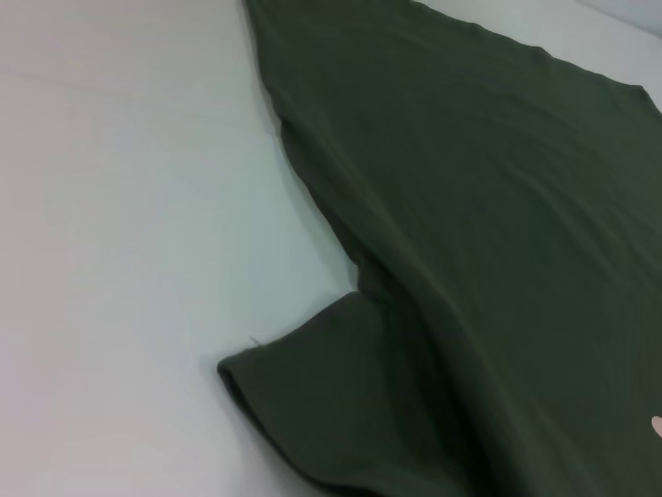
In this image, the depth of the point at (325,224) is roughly 32 cm.
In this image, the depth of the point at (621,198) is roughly 50 cm.
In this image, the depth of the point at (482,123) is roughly 49 cm.
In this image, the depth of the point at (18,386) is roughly 20 cm.
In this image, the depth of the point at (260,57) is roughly 42 cm.
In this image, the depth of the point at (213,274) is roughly 27 cm.
